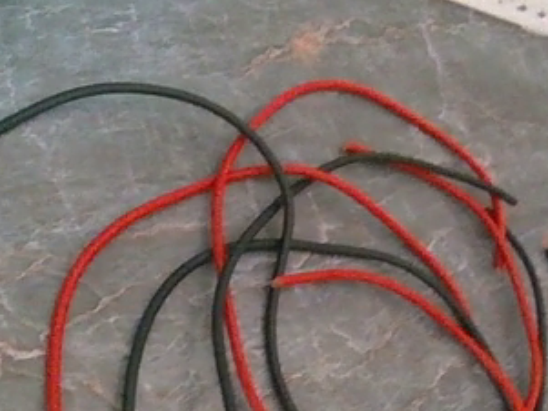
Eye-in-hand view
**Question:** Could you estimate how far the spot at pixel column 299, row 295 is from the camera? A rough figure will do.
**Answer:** About 9 inches.

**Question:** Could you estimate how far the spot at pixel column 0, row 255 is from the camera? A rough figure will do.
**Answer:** About 7 inches.

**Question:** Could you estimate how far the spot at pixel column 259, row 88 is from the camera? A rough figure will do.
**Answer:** About 10 inches.

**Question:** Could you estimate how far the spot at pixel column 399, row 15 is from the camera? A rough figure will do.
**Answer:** About 12 inches.

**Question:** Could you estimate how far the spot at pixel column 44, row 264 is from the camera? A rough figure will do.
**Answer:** About 7 inches.

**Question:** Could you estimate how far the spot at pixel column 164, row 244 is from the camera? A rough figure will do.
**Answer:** About 8 inches.

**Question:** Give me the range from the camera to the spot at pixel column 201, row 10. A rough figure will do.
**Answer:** About 10 inches.

